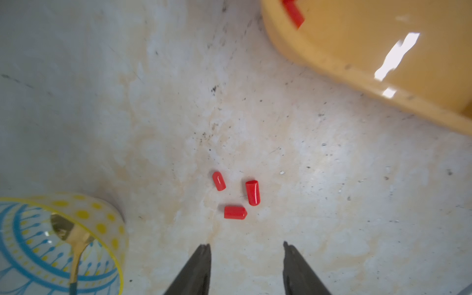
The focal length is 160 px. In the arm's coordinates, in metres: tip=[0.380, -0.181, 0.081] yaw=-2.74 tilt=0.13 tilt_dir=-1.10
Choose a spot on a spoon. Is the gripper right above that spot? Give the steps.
Spoon: at (71, 232)
Where the gripper would land: (241, 183)
Offset right in the image ≈ -0.159 m
Offset up in the image ≈ -0.034 m
Image right, in the arm's axes = (cos(yaw), sin(yaw)) = (cos(-2.74), sin(-2.74)) = (-0.920, -0.391)
Image up, in the arm's axes = (-sin(yaw), cos(yaw)) = (0.391, -0.920)
Move = offset right · image right + offset up · image up = -0.159 · (-0.920, -0.391) + (-0.034) · (0.391, -0.920) = (0.133, 0.093) m
New position = tip + move = (0.380, -0.181) + (0.133, 0.093) = (0.513, -0.088) m
Distance to move = √(0.133² + 0.093²) = 0.162 m
Lined up (within 0.02 m)? 0.162 ≥ 0.02, so no
